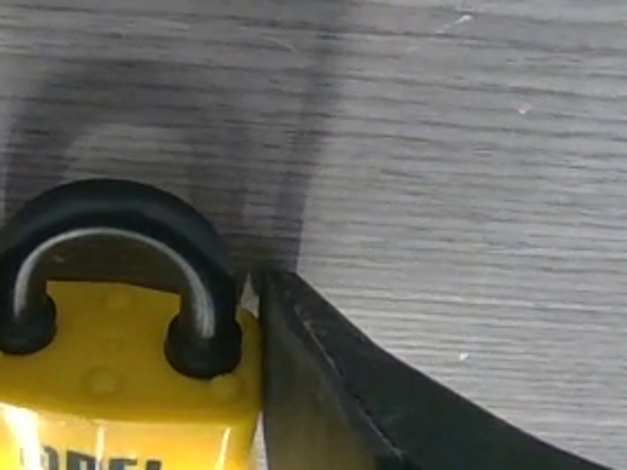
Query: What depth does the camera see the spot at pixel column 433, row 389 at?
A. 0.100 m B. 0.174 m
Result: A
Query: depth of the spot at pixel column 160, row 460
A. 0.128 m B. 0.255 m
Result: A
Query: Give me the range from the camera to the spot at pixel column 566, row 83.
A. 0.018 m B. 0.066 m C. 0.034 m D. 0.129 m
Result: D
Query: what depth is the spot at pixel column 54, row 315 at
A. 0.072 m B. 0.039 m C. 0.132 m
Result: C
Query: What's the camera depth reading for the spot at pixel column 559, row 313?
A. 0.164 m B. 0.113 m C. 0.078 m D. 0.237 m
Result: A
